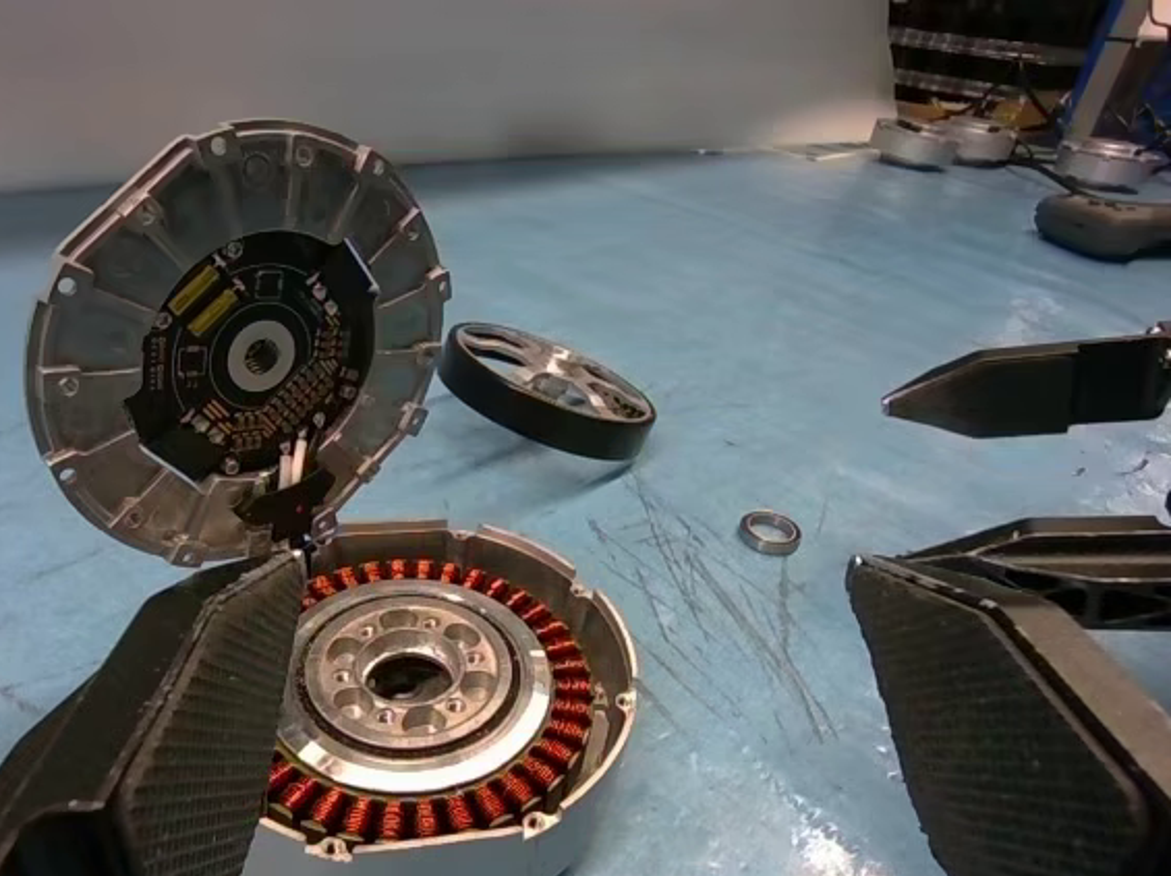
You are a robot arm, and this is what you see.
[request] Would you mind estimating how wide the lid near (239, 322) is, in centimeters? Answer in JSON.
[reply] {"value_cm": 9.0}
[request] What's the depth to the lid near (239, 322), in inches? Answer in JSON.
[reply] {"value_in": 6.3}
